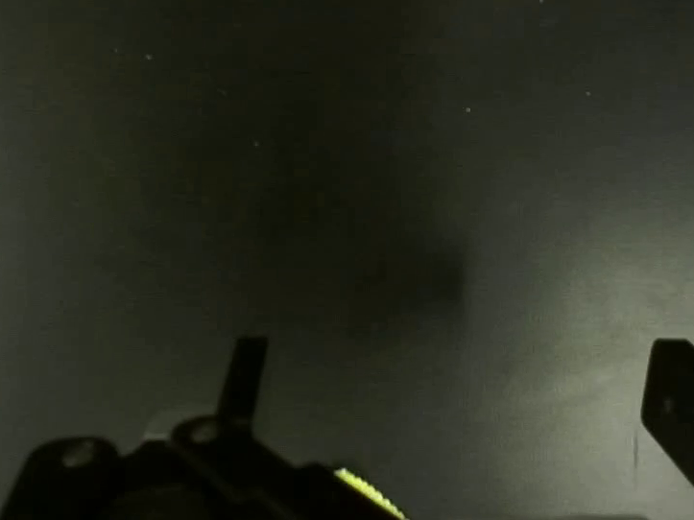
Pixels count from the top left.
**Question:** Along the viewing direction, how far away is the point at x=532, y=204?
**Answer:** 21.0 centimeters.

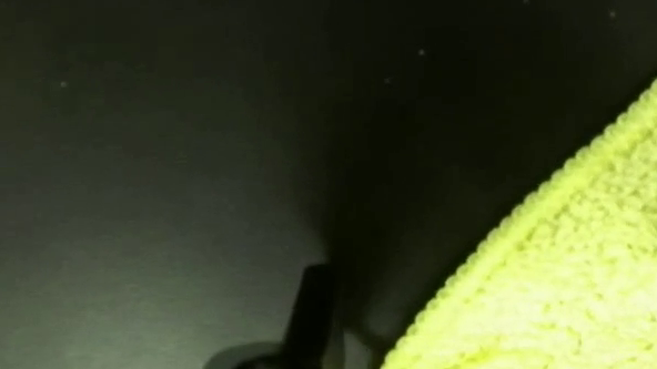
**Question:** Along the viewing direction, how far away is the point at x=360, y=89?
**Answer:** 16.0 centimeters.

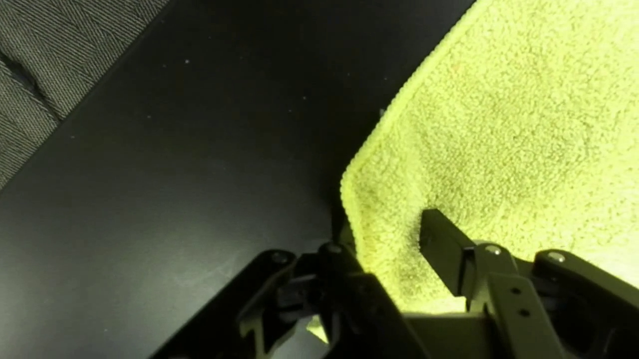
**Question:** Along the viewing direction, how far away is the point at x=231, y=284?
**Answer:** 10.6 centimeters.

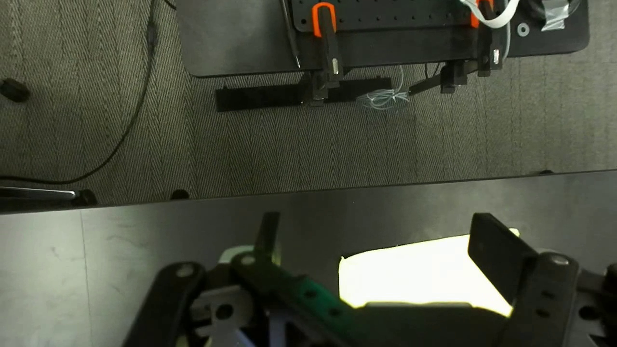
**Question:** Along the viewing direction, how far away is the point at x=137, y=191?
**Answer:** 121.3 centimeters.

